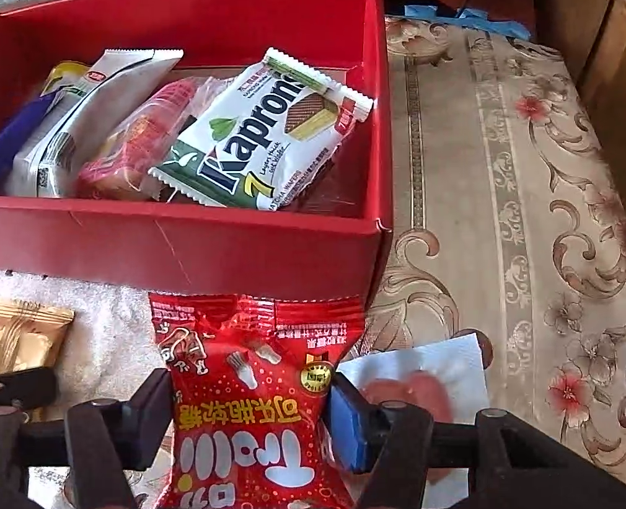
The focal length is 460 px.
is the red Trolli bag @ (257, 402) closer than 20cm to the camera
yes

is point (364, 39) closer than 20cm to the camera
no

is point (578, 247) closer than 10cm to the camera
no

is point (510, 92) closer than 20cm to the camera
no

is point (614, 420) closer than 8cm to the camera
no

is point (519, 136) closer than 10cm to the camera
no

